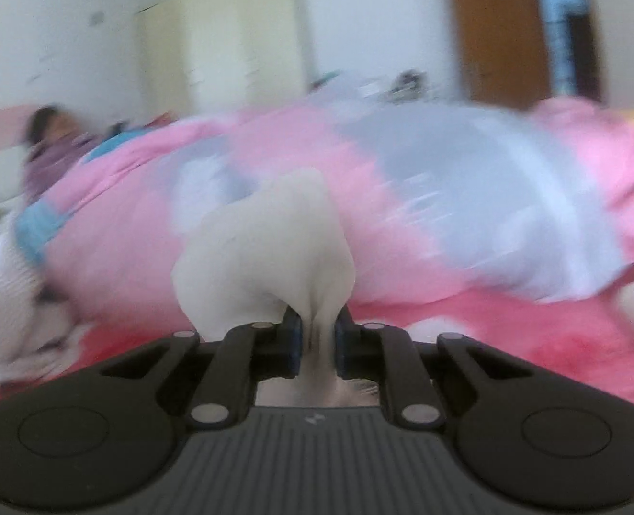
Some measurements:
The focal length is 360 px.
Say how far the point at column 232, row 280 is from the point at column 560, row 73. Give it in metres. Round it. Format: JSON
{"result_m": 2.5}
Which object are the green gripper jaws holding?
The jaws are black; they hold cream fabric.
Estimate the true distance between the person located at column 51, row 141 and the cream wardrobe located at column 221, row 37. Give it in metres. Round it. Format: JSON
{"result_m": 1.3}
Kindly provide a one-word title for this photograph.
Bedding
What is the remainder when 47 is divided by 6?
The remainder is 5.
Depth-wise, which is further back, the cream wardrobe located at column 221, row 37 or the person located at column 51, row 141? Format: JSON
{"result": "cream wardrobe"}
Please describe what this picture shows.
A black gripper holds a piece of cream fabric in front of a bed with a red cover and a large pink and grey-blue quilt, while a dark-haired person is visible in the background at the left.
